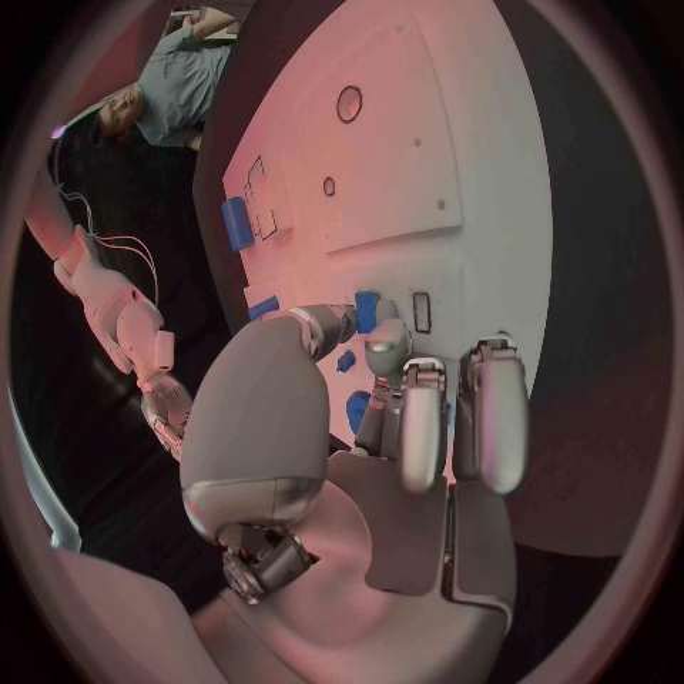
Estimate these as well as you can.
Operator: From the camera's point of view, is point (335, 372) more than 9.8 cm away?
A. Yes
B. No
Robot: A
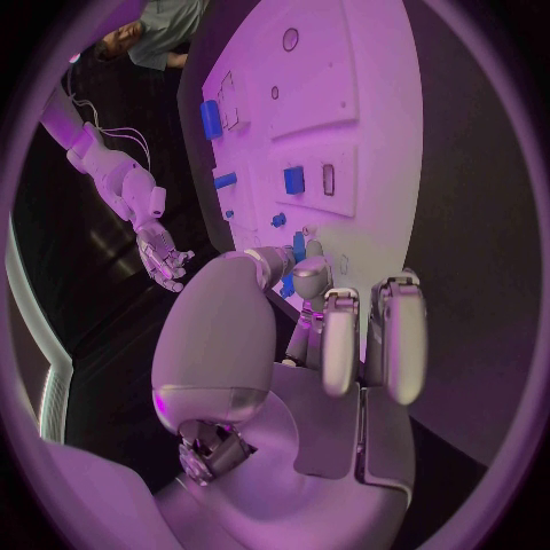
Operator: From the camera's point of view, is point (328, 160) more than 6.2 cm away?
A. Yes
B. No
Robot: A
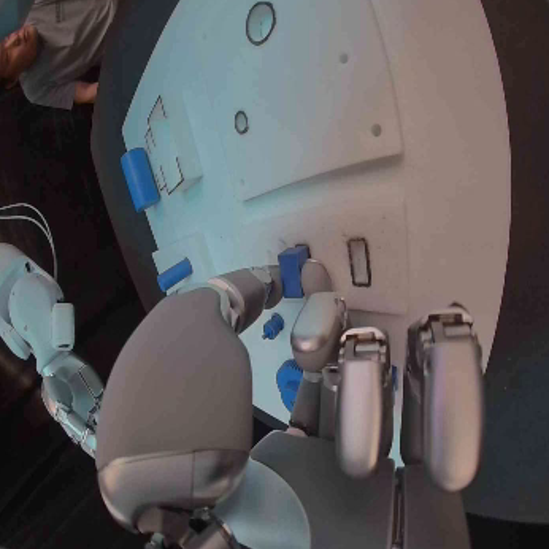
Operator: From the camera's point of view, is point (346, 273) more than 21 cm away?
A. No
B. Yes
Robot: A
